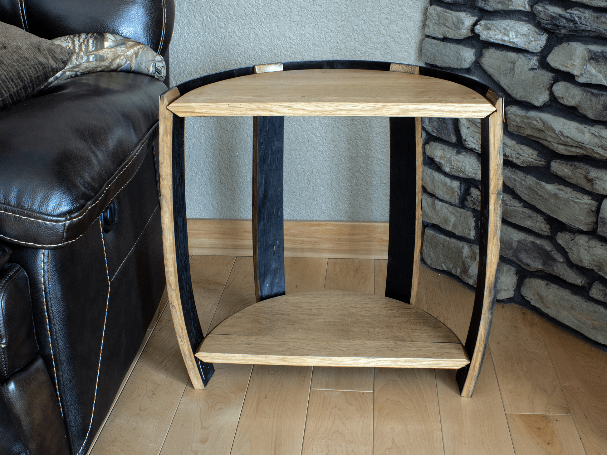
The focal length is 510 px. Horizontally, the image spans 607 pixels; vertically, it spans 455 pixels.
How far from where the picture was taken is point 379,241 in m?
1.49

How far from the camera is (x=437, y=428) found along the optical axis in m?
0.90

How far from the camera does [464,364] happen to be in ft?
3.00

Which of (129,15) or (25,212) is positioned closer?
(25,212)

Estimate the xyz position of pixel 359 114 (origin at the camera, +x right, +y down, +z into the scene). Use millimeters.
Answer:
(79, -159, 723)

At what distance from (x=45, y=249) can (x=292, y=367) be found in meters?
0.58

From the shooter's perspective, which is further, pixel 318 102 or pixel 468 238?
pixel 468 238

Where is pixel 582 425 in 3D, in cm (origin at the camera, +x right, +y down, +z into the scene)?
(49, 35, 90)

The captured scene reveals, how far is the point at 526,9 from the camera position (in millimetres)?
1044

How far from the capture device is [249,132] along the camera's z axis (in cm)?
141

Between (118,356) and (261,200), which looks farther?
(261,200)

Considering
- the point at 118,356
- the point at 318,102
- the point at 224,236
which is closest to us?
the point at 318,102

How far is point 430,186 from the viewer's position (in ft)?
4.40

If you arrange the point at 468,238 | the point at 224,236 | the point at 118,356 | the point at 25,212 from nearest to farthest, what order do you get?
the point at 25,212, the point at 118,356, the point at 468,238, the point at 224,236

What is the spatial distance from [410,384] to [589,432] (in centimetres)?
31

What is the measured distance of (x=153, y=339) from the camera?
1152 millimetres

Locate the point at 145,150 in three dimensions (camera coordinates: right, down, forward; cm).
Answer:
(-27, -13, 88)

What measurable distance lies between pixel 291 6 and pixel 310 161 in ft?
1.31

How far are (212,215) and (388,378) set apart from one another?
2.47ft

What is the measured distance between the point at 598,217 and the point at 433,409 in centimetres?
50

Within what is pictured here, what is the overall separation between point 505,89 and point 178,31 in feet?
2.70

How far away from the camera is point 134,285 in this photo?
939 millimetres

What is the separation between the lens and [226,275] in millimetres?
1426
